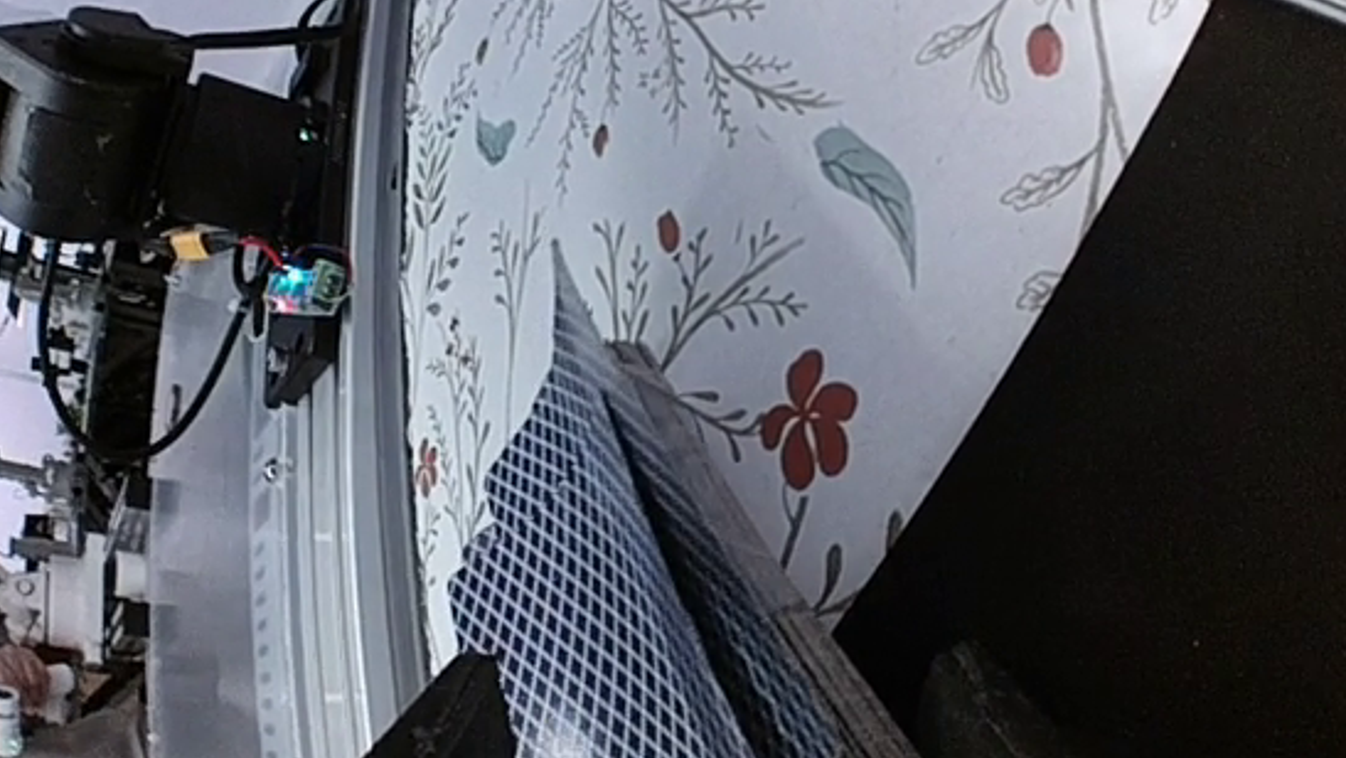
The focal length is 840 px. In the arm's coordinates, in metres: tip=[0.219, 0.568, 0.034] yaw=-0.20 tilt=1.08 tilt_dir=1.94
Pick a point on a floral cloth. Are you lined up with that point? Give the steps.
Floral cloth: at (781, 38)
Spot straight below the gripper: (716, 690)
Gap right in the image ~ -0.001 m
Gap up in the image ~ 0.106 m
Image right, in the arm's axes = (cos(yaw), sin(yaw)) = (cos(-0.20), sin(-0.20)) = (0.980, -0.199)
Image up, in the arm's axes = (-sin(yaw), cos(yaw)) = (0.199, 0.980)
Move = gap right * image right + gap up * image up = -0.001 * (0.980, -0.199) + 0.106 * (0.199, 0.980) = (0.020, 0.104) m
Target = tip + move = (0.219, 0.568) + (0.020, 0.104) = (0.239, 0.672) m
Length of the move = sqrt(0.020**2 + 0.104**2) = 0.106 m
Lined up (within 0.02 m)? 0.106 >= 0.02, so no
